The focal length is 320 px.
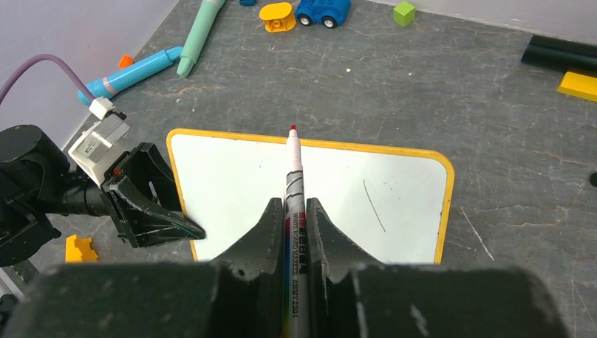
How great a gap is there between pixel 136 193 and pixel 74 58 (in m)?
0.508

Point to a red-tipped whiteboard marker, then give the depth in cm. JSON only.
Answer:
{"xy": [294, 167], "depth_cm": 15.9}

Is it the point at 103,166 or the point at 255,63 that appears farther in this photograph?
the point at 255,63

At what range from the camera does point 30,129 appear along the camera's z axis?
34.9 centimetres

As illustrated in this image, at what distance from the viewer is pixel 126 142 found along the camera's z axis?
60.5 cm

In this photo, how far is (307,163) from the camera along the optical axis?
0.980 ft

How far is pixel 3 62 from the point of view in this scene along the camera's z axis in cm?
58.0

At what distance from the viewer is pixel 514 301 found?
31 mm

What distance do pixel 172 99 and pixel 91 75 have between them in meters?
0.253

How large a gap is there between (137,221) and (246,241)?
1.089 feet

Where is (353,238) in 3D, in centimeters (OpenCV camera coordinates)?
(5.3, 6.7, 30.9)

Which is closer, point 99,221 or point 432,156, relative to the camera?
point 432,156

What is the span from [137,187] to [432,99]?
416 mm

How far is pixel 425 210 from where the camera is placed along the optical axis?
0.275m

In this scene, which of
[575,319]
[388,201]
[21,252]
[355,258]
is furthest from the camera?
[21,252]

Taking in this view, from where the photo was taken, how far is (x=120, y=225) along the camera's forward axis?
1.219 feet

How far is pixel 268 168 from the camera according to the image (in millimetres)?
318

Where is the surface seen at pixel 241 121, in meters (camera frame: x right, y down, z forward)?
(-0.098, -0.082, 0.546)
